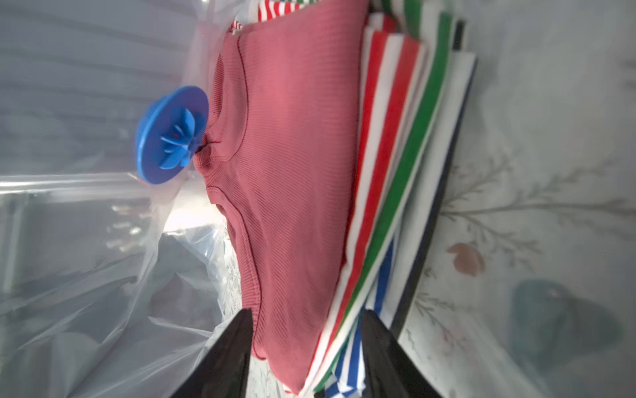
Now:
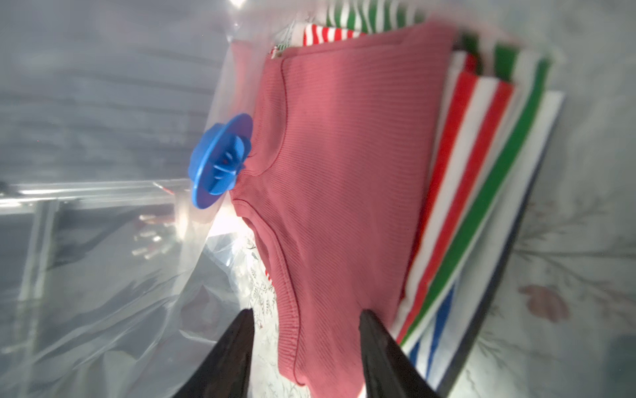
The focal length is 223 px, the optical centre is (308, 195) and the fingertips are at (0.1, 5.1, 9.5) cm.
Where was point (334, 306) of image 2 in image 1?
[289, 279]
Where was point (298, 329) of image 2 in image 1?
[259, 306]
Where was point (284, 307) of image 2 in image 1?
[247, 286]
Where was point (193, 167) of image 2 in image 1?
[138, 138]
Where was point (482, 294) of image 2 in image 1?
[415, 255]
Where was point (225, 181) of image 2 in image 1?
[177, 155]
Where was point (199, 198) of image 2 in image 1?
[146, 171]
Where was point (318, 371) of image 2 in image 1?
[274, 342]
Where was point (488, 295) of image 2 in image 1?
[420, 256]
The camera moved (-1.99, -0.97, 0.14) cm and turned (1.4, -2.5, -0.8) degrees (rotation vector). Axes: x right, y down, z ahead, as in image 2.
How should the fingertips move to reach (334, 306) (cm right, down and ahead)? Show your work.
Same point in image 1: (289, 279)
Lens distortion: small
Corrected for the turn = (289, 279) rotated by (-1.4, 2.5, 0.8) degrees = (297, 285)
Shift in x = 297 − 334 = -37 px
Pixels from centre = 297 − 308 = -11 px
Depth = (focal length × move right − pixels from centre × move ahead) / shift = (223 × (-1.99) − (-11) × 0.14) / (-37) = (-443.77 − (-1.54)) / (-37) = -442.23 / (-37) = 12.0 cm
Right of the camera ≈ 1.4 cm
Down from the camera ≈ 5.5 cm
Offset = (right, down, depth) − fingertips = (1.4, 5.5, 12.0) − (0.1, 5.1, 9.5) = (1.3, 0.4, 2.5) cm
Between the fingers? no
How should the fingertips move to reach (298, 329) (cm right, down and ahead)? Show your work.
Same point in image 1: (259, 306)
Lens distortion: small
Corrected for the turn = (259, 306) rotated by (-1.4, 2.5, 0.8) degrees = (267, 311)
Shift in x = 267 − 298 = -31 px
Pixels from centre = 267 − 308 = -41 px
Depth = (focal length × move right − pixels from centre × move ahead) / shift = (223 × (-1.99) − (-41) × 0.14) / (-31) = (-443.77 − (-5.74)) / (-31) = -438.03 / (-31) = 14.1 cm
Right of the camera ≈ -0.7 cm
Down from the camera ≈ 7.9 cm
Offset = (right, down, depth) − fingertips = (-0.7, 7.9, 14.1) − (0.1, 5.1, 9.5) = (-0.8, 2.8, 4.6) cm
Between the fingers? no
